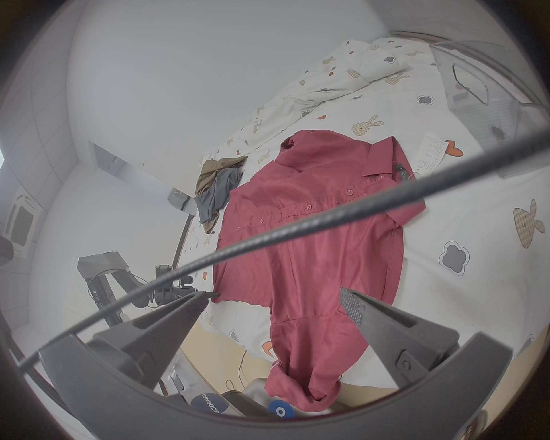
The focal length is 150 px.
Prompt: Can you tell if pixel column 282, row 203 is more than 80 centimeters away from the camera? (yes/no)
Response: No

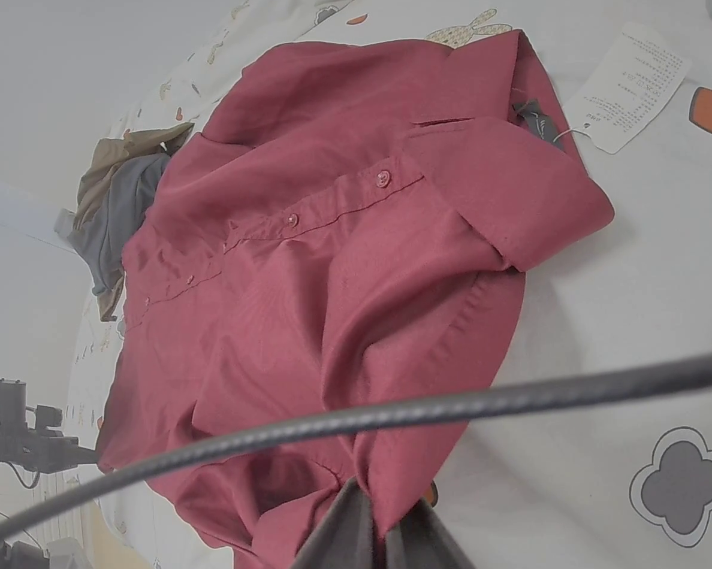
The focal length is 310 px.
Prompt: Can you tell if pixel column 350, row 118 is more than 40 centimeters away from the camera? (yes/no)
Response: No

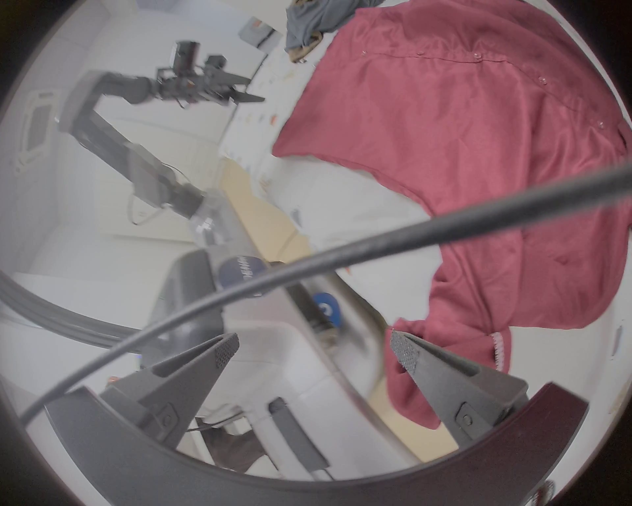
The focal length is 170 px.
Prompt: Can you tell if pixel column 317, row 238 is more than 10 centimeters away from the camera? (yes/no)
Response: Yes

